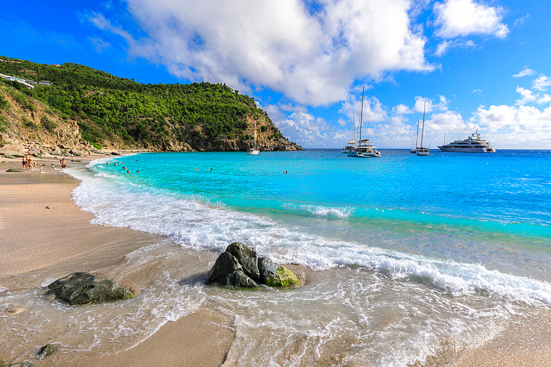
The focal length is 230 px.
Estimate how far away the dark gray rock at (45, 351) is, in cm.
293.0
